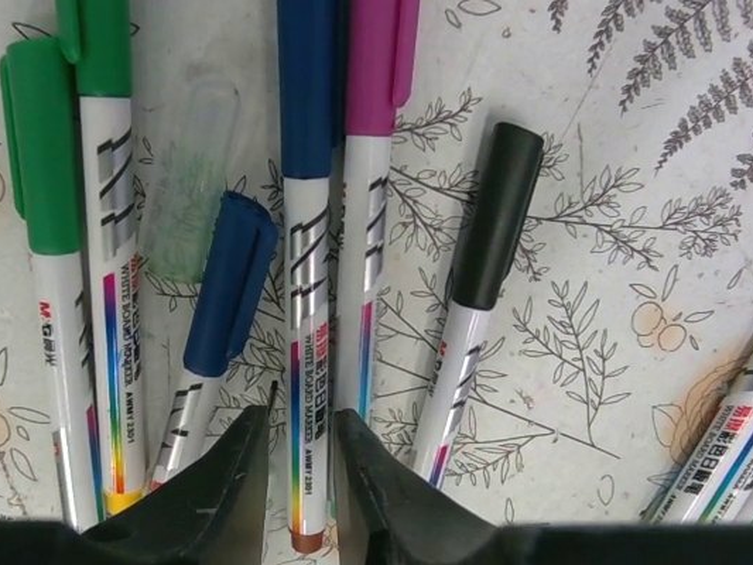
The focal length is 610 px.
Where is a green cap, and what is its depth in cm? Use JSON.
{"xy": [34, 69], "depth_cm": 11.6}
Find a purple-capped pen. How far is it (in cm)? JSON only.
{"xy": [392, 74], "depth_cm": 12.3}
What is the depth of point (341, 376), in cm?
15.0
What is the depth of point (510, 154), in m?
0.132
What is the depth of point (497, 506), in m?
0.180
